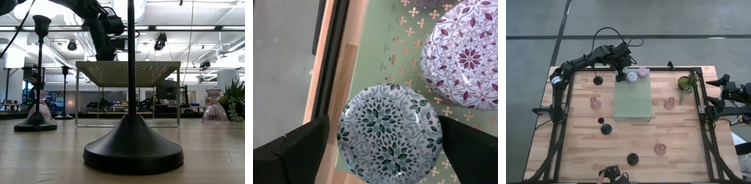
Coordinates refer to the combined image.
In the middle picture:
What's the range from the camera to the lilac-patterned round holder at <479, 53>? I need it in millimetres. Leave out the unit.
95
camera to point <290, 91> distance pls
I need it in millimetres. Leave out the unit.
1178
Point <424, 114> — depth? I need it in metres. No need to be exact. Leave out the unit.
0.08
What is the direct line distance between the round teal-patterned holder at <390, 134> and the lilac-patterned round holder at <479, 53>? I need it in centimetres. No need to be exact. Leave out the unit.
7
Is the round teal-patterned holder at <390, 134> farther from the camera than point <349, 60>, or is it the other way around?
point <349, 60>
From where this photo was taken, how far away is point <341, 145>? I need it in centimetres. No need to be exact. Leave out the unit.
9
